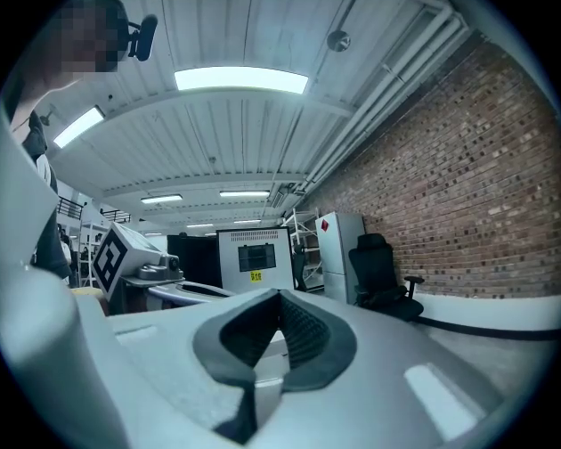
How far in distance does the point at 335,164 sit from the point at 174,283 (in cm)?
265.5

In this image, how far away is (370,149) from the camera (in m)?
1.587

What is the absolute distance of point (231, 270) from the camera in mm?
651

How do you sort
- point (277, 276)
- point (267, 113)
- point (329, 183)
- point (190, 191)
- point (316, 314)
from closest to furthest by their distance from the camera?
point (316, 314) → point (277, 276) → point (267, 113) → point (329, 183) → point (190, 191)

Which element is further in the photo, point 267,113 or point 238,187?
point 238,187

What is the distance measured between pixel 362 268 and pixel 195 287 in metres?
1.538

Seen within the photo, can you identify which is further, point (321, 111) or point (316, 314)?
point (321, 111)

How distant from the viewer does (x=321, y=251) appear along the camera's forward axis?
2.062 metres

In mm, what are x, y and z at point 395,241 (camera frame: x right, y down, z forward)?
(1458, 220, 1390)

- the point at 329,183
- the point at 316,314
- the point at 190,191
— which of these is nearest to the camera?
the point at 316,314

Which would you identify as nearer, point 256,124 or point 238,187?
point 256,124

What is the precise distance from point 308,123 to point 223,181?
2.082 metres

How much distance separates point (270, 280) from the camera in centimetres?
71.3

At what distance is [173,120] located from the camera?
1.260m

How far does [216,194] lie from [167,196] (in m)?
1.273

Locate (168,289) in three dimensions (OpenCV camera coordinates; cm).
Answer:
(-12.1, 7.1, 11.3)

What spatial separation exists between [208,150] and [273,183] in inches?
73.78

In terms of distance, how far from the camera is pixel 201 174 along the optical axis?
2654 millimetres

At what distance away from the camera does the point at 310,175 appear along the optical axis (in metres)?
2.621

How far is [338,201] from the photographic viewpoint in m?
2.483

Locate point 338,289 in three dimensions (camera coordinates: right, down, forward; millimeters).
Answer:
(804, 891, 1669)

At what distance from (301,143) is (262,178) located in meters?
1.195

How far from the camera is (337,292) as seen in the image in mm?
1683
